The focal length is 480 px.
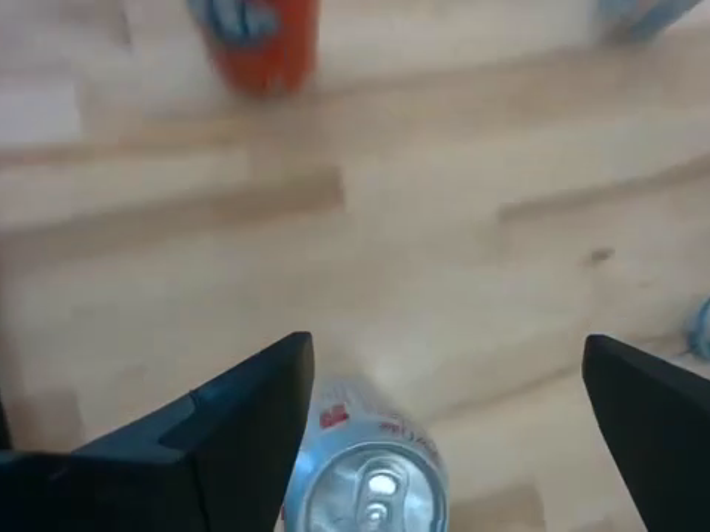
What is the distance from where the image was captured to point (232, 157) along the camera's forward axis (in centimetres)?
29.6

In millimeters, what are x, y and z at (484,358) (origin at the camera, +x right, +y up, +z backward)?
(84, -60, -302)

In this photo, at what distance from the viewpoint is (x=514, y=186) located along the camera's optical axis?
311 mm

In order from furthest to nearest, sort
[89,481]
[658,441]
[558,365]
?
[558,365], [658,441], [89,481]

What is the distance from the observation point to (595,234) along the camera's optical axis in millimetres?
314

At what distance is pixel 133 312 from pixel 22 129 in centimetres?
11.8

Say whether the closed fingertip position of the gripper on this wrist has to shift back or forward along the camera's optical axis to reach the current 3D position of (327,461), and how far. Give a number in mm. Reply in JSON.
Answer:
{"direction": "forward", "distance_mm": 60}

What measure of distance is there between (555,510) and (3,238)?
0.37 m

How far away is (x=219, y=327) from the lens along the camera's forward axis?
11.36 inches

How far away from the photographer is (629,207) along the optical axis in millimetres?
318

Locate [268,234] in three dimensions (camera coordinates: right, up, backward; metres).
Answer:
(-0.051, 0.019, -0.295)

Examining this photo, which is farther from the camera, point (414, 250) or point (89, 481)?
point (414, 250)

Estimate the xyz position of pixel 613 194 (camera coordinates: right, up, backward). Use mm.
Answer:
(180, 50, -317)

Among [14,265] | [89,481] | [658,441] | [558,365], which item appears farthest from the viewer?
[558,365]

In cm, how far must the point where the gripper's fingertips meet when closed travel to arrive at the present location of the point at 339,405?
11.4

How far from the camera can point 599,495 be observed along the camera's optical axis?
30.3 cm

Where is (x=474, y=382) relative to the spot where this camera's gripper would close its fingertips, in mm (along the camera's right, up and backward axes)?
(54, -54, -193)

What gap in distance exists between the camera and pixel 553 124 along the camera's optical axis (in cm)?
31.6

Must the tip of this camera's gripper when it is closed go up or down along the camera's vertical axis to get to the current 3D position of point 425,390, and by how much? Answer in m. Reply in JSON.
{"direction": "down", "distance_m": 0.058}

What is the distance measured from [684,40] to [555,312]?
0.751 ft

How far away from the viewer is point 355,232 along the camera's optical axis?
0.30 meters

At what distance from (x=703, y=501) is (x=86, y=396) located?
0.968ft

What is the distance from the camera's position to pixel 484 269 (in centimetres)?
30.6

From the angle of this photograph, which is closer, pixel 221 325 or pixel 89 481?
pixel 89 481

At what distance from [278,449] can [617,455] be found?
0.07 m

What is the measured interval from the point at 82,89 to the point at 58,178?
0.05 meters
